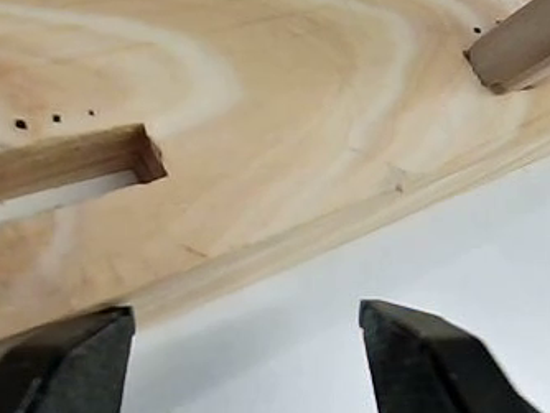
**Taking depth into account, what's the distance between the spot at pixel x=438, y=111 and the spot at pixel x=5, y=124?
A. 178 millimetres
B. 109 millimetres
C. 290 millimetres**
B

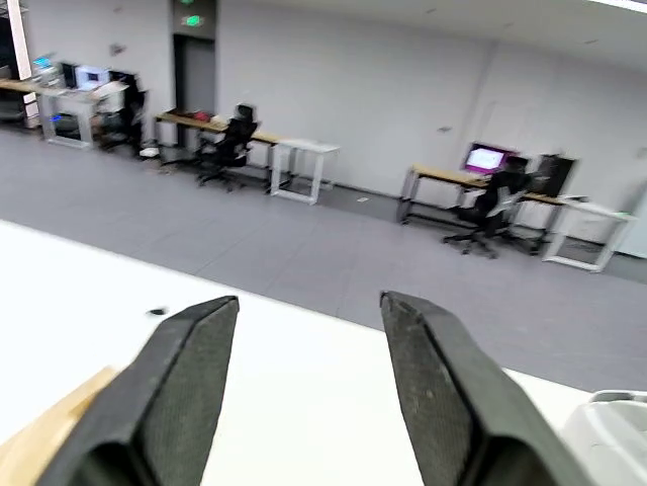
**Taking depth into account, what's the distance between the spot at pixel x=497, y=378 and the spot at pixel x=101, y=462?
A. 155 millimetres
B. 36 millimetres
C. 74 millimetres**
C

